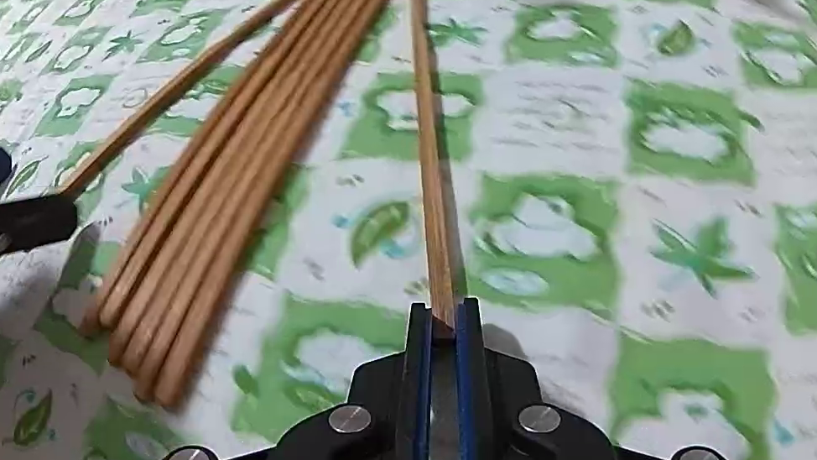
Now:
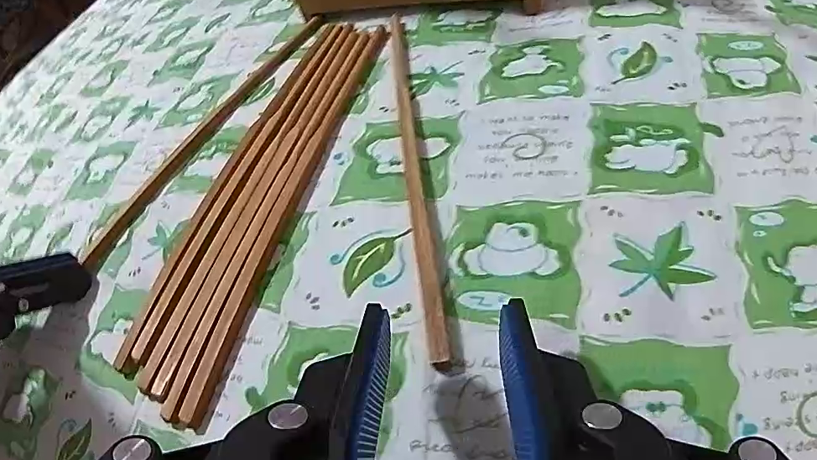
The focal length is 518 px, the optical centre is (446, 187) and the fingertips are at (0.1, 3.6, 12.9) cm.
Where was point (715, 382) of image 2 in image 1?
[752, 385]
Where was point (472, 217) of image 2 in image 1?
[499, 187]
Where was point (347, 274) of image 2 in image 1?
[355, 240]
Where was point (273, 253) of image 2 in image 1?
[267, 211]
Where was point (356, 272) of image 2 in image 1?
[366, 239]
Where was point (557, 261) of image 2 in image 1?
[593, 244]
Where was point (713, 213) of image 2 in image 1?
[753, 208]
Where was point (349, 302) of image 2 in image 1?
[358, 274]
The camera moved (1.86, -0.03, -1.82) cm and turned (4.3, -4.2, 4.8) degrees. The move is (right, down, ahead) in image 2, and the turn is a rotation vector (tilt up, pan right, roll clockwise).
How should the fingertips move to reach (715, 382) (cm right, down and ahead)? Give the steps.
In image 1: (752, 385)
Lens distortion: too large to triangulate
Depth by eye: about 11.4 cm
Right of the camera: about 7.0 cm
Down from the camera: about 5.0 cm
Offset = (right, down, depth) - fingertips = (7.0, 5.0, 11.4) - (0.1, 3.6, 12.9) = (6.9, 1.4, -1.5) cm
Between the fingers? no
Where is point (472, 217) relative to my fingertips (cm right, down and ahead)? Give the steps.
In image 1: (499, 187)
Lens distortion: small
With the camera's turn undone = (499, 187) rotated by (-4.3, 4.2, -4.8) degrees = (539, 220)
Disparity in x = 539 - 472 = 67 px
Pixels from centre = 539 - 446 = 93 px
Depth = (focal length * move right - pixels from centre * move ahead) / disparity = (518 * 1.86 - 93 * (-1.82)) / 67 = (963.48 - (-169.26)) / 67 = 1132.74 / 67 = 16.9 cm
Right of the camera = (x - centre x) * depth / focal length = (472 - 446) * 16.9 / 518 = 0.8 cm
Down from the camera = (y - centre y) * depth / focal length = (217 - 187) * 16.9 / 518 = 1.0 cm
Offset = (right, down, depth) - fingertips = (0.8, 1.0, 16.9) - (0.1, 3.6, 12.9) = (0.7, -2.6, 4.0) cm
Between the fingers? no
